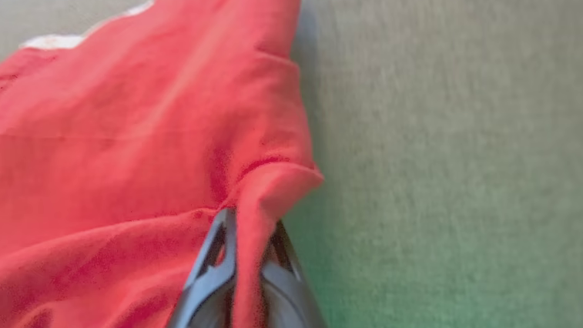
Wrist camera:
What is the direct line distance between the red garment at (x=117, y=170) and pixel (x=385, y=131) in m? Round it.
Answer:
It's about 0.09 m.
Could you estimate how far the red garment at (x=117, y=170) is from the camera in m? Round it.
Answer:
It's roughly 0.11 m from the lens.
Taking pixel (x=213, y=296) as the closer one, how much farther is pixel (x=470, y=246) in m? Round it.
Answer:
Looks like 0.04 m.
